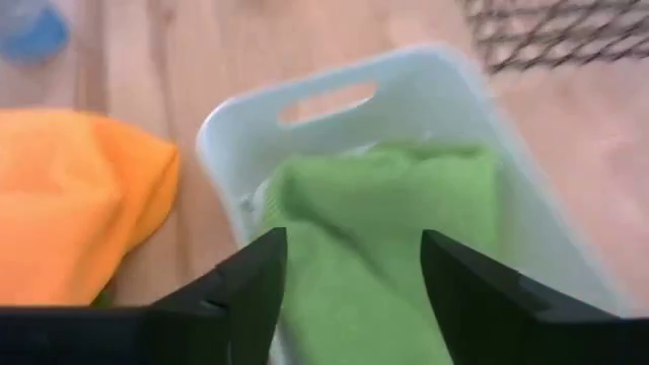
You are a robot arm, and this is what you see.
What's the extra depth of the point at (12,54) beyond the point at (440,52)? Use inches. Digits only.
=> 3.8
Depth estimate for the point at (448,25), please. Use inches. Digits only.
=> 11.0
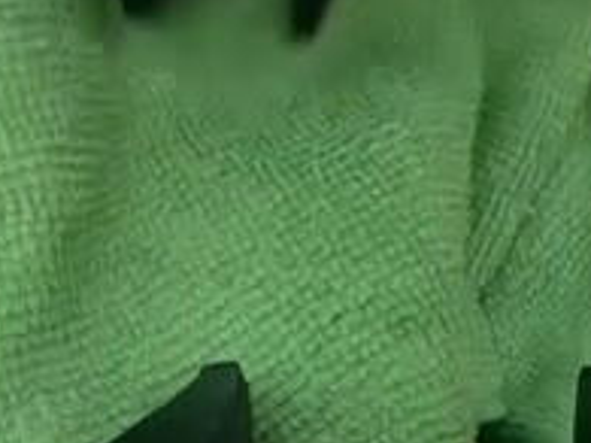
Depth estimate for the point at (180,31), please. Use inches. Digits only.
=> 5.2
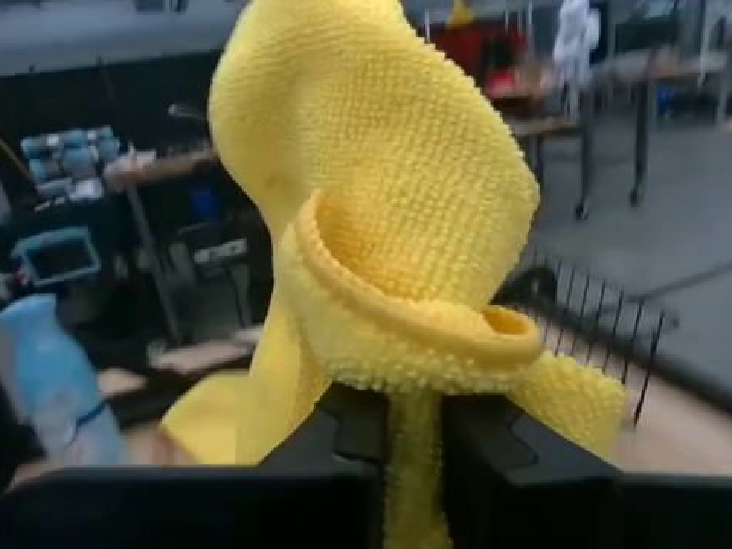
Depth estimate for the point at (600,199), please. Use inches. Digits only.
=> 149.7
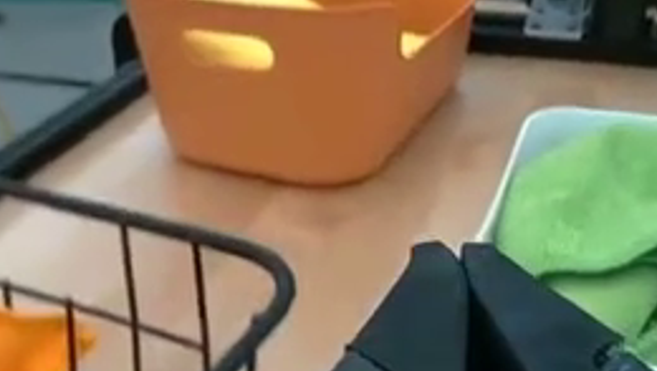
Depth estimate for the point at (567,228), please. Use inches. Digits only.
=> 12.3
